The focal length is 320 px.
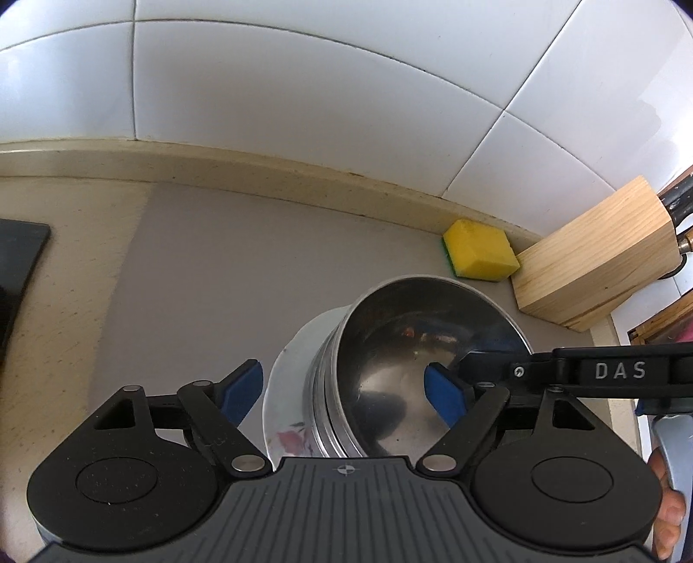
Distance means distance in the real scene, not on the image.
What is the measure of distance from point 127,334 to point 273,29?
23.2 centimetres

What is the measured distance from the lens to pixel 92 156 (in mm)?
206

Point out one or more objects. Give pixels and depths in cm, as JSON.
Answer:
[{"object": "wooden knife block", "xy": [593, 269], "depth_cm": 26.8}, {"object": "yellow sponge", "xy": [480, 248], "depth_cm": 30.5}]

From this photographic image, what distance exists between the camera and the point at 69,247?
193mm

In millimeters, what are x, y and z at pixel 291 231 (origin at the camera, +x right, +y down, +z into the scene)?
(-46, -50, 273)

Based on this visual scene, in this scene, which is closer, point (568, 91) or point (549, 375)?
point (549, 375)

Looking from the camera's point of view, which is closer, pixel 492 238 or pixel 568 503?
pixel 568 503

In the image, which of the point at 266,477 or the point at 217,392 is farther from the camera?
the point at 217,392

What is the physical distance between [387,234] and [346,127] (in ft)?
0.38

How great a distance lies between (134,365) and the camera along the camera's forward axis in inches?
7.01

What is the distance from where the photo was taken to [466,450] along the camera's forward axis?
62 millimetres

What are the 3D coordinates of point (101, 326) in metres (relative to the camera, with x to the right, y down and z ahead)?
(-0.173, 0.026, 0.180)

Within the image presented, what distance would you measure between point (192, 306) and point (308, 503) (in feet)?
0.64

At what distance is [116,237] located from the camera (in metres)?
0.21

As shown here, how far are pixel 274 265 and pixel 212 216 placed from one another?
7.1 cm

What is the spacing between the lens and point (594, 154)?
239 mm

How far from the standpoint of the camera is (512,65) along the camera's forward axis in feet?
0.58

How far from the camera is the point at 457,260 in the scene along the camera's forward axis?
31.7cm
